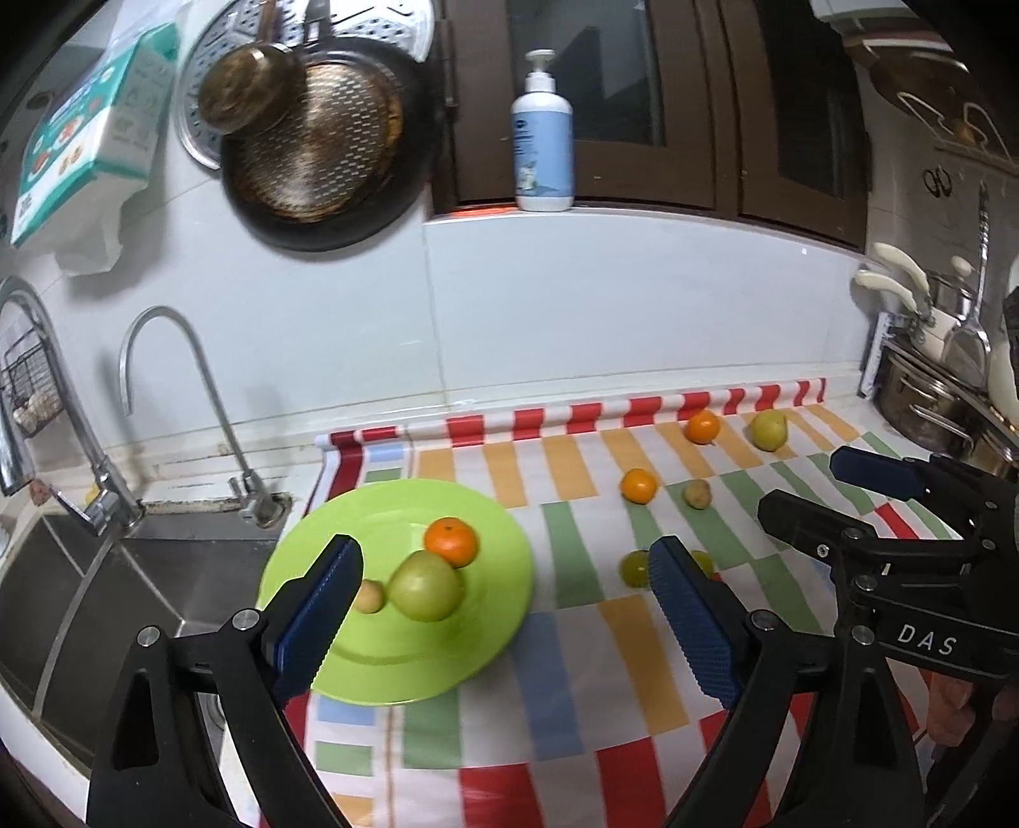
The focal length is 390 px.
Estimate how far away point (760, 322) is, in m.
0.429
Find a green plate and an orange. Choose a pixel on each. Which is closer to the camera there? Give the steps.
Green plate: at (383, 656), depth ≈ 22.7 cm
Orange: at (451, 539), depth ≈ 28.3 cm
Depths: 22.7 < 28.3
Closer to the camera: green plate
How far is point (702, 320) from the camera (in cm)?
42.1
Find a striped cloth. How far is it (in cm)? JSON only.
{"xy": [589, 725], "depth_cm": 18.4}
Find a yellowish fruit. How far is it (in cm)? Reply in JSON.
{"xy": [769, 429], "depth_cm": 37.8}
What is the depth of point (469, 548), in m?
0.289
